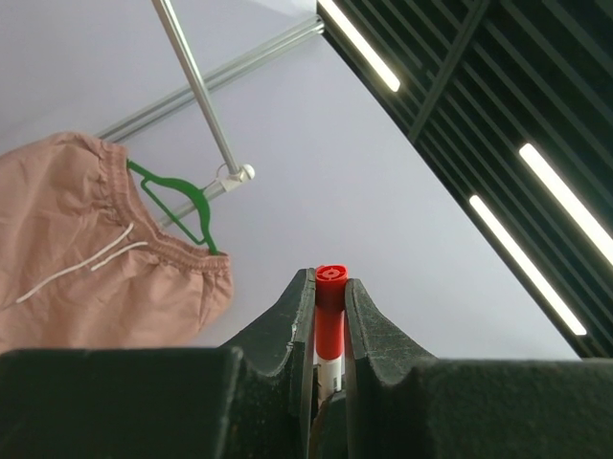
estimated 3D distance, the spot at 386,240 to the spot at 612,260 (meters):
2.6
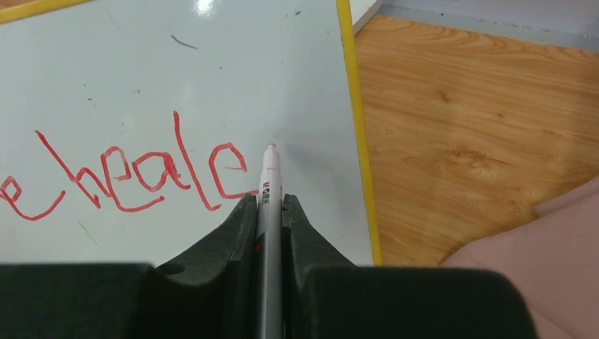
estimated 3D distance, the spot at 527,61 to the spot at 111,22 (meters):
0.4
